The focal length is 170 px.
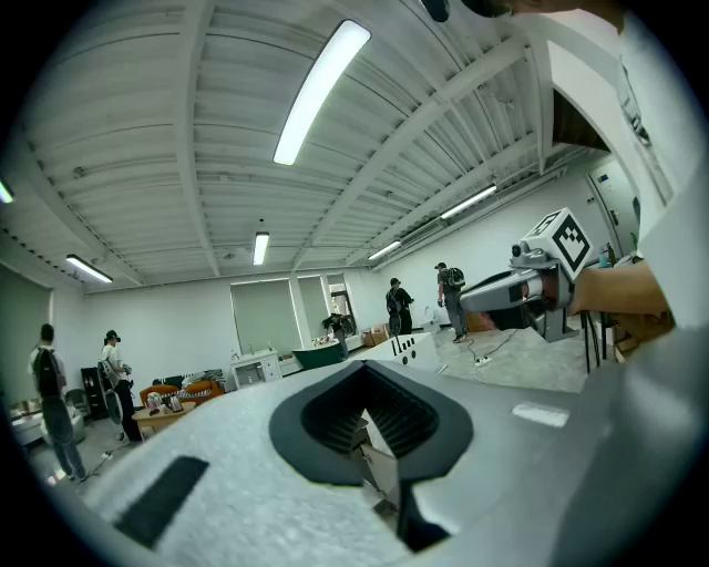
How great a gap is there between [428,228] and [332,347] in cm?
389.8

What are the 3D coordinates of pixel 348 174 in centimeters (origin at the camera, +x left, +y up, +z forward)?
(14.7, 141.8, 201.6)

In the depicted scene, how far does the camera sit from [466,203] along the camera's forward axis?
8.868ft

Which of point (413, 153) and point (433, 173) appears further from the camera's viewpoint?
point (433, 173)

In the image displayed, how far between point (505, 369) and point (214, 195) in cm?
417.4

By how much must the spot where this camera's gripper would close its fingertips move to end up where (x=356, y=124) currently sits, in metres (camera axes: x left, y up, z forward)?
(0.041, 1.628, 1.216)

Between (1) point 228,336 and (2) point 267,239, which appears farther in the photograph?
(1) point 228,336

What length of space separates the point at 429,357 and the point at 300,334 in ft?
11.292

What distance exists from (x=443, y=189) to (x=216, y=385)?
5.794 m

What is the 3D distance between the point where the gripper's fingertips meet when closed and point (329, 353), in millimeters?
4221

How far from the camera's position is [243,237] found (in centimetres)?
259.7

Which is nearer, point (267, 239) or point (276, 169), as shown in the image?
point (276, 169)

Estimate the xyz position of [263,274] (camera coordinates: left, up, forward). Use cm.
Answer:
(265.9, 17.6, 425.3)

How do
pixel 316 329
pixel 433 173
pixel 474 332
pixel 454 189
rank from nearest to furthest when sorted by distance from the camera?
pixel 433 173 → pixel 454 189 → pixel 474 332 → pixel 316 329

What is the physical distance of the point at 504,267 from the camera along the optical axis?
3.254 m

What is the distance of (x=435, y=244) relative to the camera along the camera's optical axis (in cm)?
460.2

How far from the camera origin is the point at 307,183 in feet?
6.461

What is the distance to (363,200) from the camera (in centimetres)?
269.7

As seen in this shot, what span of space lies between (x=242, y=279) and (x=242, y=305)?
2.181 feet

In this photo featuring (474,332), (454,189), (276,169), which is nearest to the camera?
(276,169)

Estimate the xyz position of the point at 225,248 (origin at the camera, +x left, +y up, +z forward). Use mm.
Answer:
(2489, 593, 2603)

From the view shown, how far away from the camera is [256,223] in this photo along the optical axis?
7.800 feet

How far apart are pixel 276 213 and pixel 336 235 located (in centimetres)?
153.2

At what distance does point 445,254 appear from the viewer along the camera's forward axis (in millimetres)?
4404

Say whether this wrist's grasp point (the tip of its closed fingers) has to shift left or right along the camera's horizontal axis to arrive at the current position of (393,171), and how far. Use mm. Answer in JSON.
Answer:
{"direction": "right", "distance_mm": 488}

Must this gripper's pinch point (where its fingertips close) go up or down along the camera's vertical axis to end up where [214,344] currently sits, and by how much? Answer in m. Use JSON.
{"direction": "down", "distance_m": 1.447}

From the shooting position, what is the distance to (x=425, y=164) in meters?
2.103
